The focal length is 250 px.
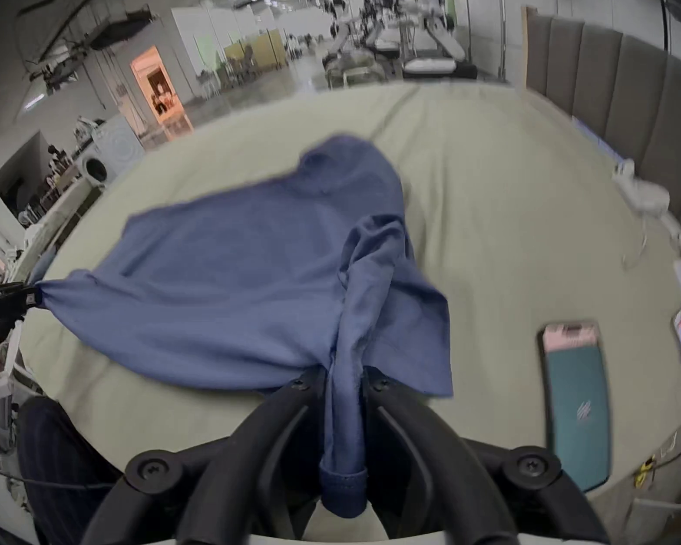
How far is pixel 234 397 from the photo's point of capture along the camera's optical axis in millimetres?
186

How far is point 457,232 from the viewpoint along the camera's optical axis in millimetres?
268

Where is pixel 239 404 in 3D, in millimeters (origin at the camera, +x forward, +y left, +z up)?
(181, 86, -113)

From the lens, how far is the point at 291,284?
8.69 inches

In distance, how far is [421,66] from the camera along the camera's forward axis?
161.7 centimetres

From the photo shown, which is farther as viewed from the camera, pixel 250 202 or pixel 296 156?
pixel 296 156

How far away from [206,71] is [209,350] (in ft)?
25.36

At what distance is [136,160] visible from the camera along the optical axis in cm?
96.9

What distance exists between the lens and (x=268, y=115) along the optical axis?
28.15 inches

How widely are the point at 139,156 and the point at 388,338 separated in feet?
10.84

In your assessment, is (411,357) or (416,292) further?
(416,292)

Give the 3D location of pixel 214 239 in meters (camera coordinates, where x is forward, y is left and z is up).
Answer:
(0.313, 0.175, 0.045)

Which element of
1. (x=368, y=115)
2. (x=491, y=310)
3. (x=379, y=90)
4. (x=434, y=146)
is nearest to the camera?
(x=491, y=310)

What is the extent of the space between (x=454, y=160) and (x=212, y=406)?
1.546 ft

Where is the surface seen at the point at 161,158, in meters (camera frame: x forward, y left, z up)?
(0.761, 0.726, 0.457)

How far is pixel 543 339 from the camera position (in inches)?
6.92

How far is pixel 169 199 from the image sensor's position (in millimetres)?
479

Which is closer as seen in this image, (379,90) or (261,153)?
(261,153)

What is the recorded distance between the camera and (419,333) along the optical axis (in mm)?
177

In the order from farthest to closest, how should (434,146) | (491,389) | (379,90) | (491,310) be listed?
(379,90)
(434,146)
(491,310)
(491,389)

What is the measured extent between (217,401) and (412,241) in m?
0.26

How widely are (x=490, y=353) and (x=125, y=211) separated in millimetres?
881

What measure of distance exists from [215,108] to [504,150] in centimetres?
540.7
